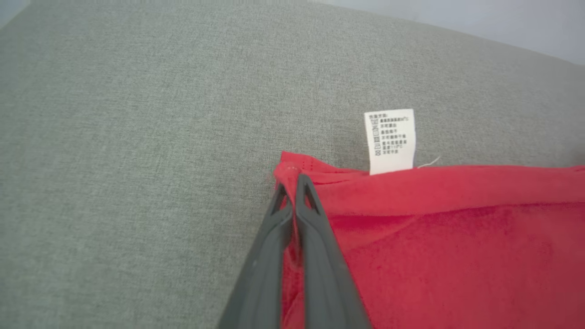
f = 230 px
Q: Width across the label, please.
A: 2.4 centimeters
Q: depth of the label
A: 11.2 centimeters
